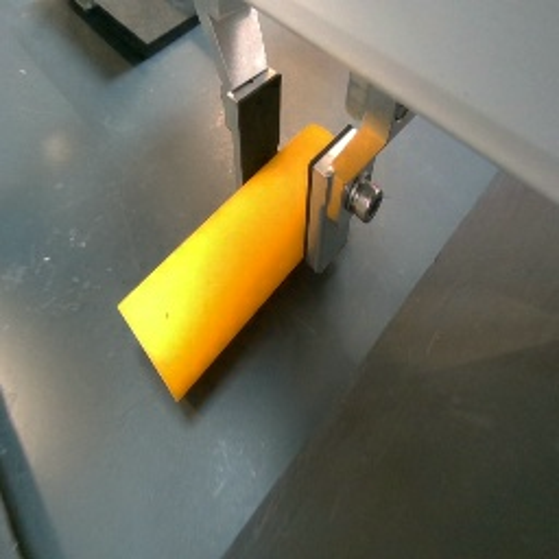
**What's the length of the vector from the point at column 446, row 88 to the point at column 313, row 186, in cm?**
6.2 cm

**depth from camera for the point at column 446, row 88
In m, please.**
0.062 m

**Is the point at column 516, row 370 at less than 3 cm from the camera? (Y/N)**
N

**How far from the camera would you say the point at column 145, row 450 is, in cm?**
12.3 cm

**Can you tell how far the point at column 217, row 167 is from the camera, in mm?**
183 mm

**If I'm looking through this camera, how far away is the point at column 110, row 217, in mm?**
171 mm

